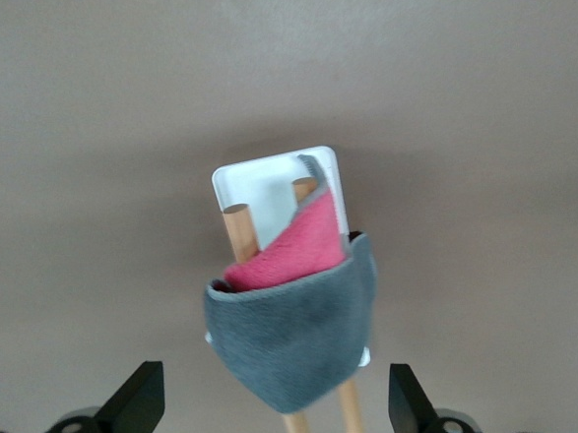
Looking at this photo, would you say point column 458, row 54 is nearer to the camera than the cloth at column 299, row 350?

nope

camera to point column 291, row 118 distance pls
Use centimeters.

The depth is 31.3 centimeters.

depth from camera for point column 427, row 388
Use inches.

It's 16.5 inches away.

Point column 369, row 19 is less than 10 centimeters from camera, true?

nope

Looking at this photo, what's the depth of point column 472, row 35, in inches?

Estimated at 11.6 inches.

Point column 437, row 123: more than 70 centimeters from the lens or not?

nope

